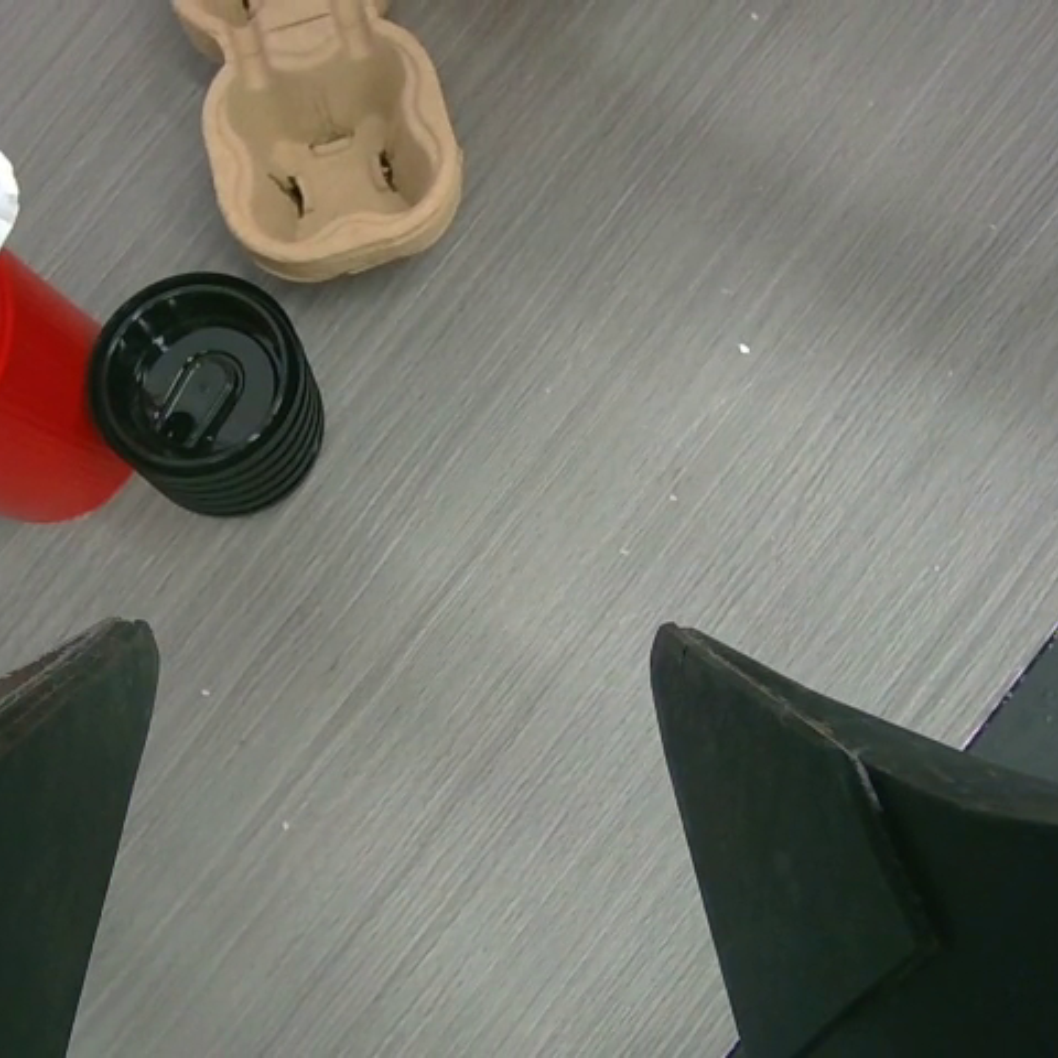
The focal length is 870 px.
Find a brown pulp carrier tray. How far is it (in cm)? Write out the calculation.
Location: (327, 131)
Endpoints: (209, 149), (441, 96)
Apparent size = √((441 - 209)² + (149 - 96)²) = 238 px
Physical size ≈ 10.3 cm
Distance = focal length × physical size / apparent size = 870 × 10.3 / 238 = 37.7 cm
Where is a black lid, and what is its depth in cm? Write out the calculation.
Location: (206, 397)
Endpoints: (150, 286), (261, 507)
Apparent size = √((261 - 150)² + (507 - 286)²) = 247 px
Physical size ≈ 10.4 cm
Distance = focal length × physical size / apparent size = 870 × 10.4 / 247 = 36.6 cm
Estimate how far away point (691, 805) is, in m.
0.13
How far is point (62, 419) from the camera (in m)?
0.35
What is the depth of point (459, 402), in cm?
42.1
